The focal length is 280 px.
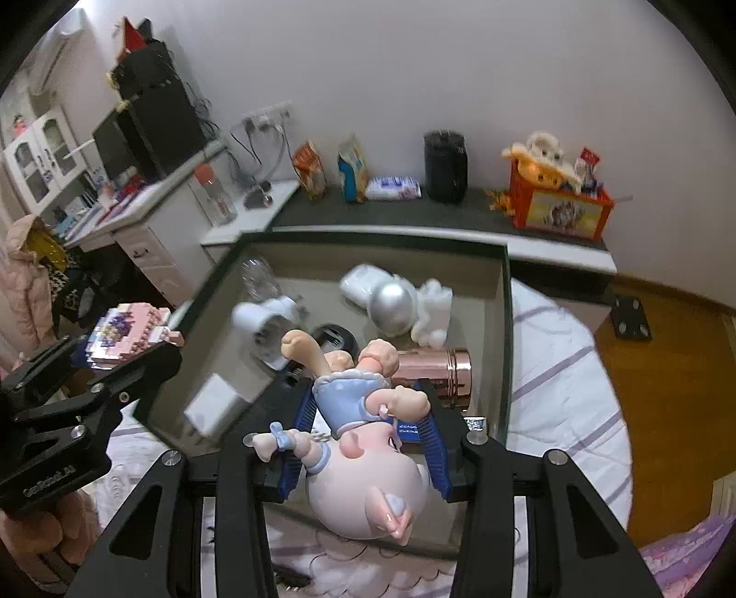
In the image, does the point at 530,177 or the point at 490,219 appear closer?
the point at 530,177

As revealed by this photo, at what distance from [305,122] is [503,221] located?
2.560ft

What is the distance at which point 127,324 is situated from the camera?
4.51 inches

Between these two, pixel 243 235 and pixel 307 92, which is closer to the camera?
pixel 243 235

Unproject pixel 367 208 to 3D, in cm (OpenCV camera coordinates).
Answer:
(1.5, -36.4, 91.9)

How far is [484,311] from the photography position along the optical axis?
24.0 cm

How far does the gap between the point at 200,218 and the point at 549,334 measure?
45.58 inches

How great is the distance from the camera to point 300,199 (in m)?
1.03

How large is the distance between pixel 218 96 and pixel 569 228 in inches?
54.26

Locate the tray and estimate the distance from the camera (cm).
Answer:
(503, 322), 19.0 cm

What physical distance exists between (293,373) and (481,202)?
89.3cm

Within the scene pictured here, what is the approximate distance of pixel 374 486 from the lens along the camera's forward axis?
0.223ft

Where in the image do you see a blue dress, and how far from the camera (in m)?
[347,401], 0.092 m

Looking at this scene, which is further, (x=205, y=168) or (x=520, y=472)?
(x=205, y=168)

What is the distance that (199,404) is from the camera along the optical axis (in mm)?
208

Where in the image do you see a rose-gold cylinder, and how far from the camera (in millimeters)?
(436, 368), 171 millimeters

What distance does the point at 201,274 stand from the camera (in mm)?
1003

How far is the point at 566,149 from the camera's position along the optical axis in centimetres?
66.2

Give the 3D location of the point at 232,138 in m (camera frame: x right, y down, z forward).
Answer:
(-0.556, -0.755, 0.941)

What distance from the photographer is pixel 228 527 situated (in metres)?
0.04
